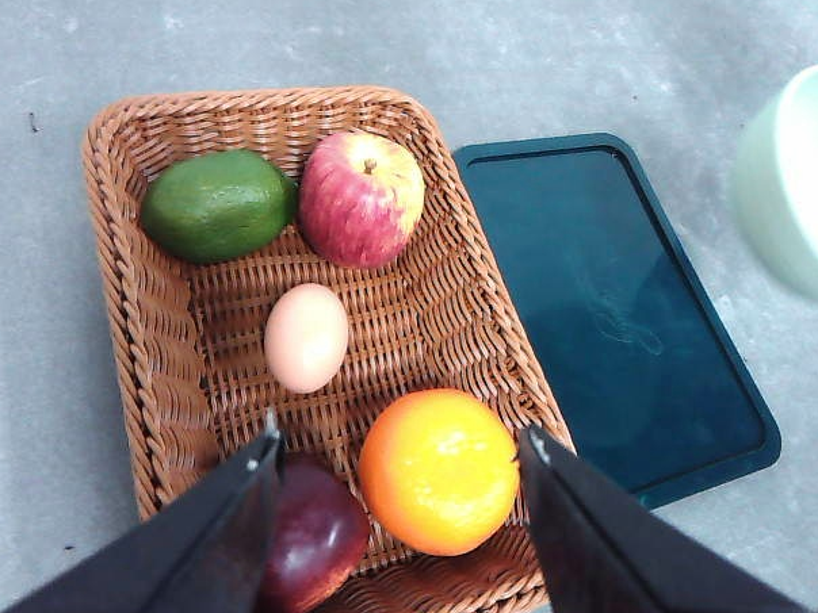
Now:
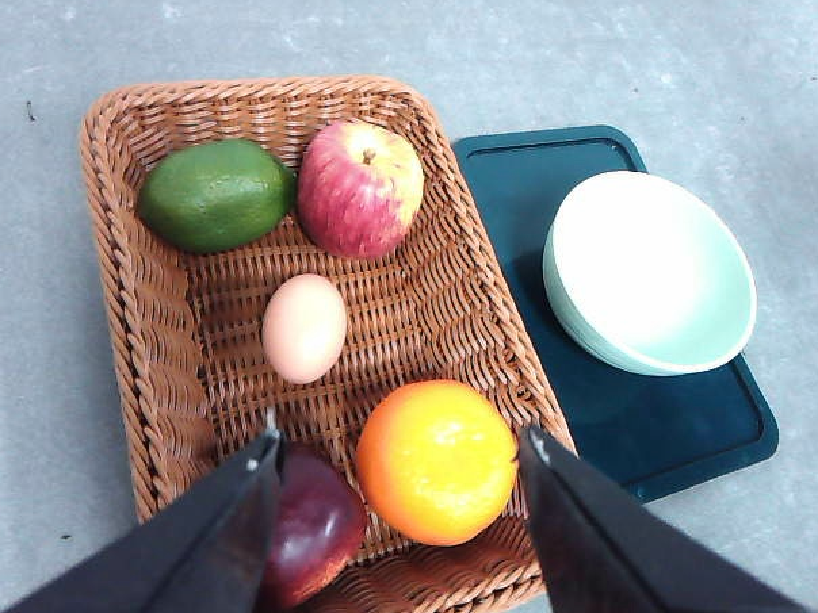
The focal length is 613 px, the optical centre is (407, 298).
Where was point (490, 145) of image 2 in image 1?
[490, 153]
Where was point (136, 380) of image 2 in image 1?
[138, 391]
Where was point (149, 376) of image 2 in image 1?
[152, 387]
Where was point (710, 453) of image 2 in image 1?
[713, 461]
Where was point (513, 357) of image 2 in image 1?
[515, 366]
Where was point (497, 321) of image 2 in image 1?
[499, 329]
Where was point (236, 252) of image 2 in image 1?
[238, 262]
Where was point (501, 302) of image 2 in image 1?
[503, 310]
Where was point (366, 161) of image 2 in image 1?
[367, 171]
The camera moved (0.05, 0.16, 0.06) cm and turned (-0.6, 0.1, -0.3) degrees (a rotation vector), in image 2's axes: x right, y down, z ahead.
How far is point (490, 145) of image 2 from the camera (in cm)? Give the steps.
Same point in image 1: (490, 153)
Lens distortion: small
Without the rotation = (490, 153) rotated by (0.6, -0.1, 0.3) degrees = (490, 147)
Parallax in y = 147 - 145 = 2 px, too small to triangulate
Estimated depth ≈ 46.0 cm
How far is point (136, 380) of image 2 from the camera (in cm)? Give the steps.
Same point in image 1: (138, 391)
Lens distortion: small
Without the rotation = (138, 391) rotated by (0.6, -0.1, 0.3) degrees = (137, 383)
Parallax in y = 383 - 380 = 3 px, too small to triangulate
Estimated depth ≈ 26.9 cm
